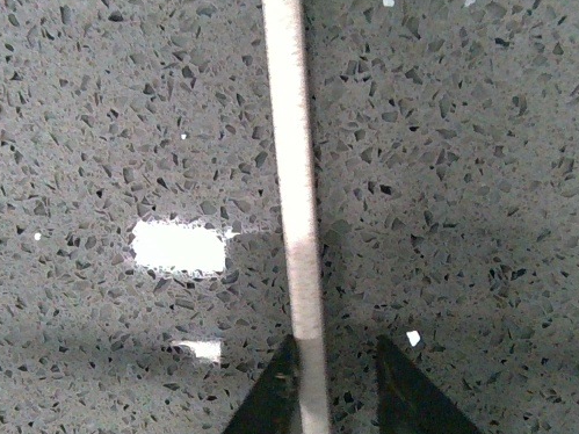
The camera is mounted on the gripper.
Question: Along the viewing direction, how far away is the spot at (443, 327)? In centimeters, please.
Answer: 9.9 centimeters

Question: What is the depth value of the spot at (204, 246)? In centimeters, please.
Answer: 9.9 centimeters

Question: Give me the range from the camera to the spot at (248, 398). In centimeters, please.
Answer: 7.5 centimeters

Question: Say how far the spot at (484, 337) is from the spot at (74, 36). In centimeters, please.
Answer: 10.5 centimeters

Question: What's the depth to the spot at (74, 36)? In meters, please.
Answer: 0.093 meters

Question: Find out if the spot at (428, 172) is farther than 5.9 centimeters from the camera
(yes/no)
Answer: Yes

